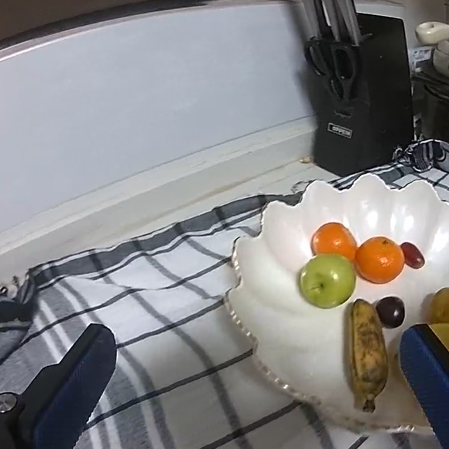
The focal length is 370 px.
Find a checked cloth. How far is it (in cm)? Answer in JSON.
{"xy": [188, 430], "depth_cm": 24.0}
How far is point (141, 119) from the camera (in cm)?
40.5
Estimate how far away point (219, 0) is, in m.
0.433
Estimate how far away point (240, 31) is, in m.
0.419
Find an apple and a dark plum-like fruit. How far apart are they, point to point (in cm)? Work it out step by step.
Apple: at (329, 278), depth ~ 30.1 cm
Dark plum-like fruit: at (391, 313), depth ~ 28.7 cm
Offset across the image ~ 6.1 cm
Depth offset = 30.1 - 28.7 = 1.4 cm
Total distance = sqrt(offset across the image**2 + depth offset**2) = sqrt(6.1**2 + 1.4**2) = 6.3 cm
